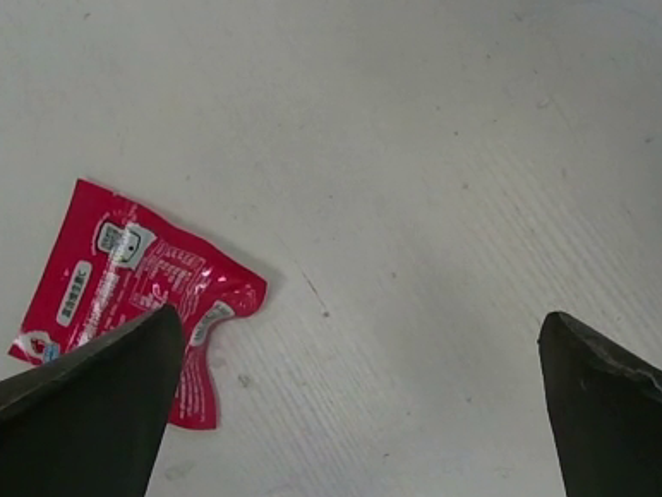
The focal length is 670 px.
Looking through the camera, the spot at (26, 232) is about 33.3 cm away.
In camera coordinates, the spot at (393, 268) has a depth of 29.5 cm.
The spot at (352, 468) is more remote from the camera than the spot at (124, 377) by 17.2 cm.
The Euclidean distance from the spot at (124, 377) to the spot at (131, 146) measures 22.1 cm.
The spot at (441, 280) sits 29.0 cm from the camera.
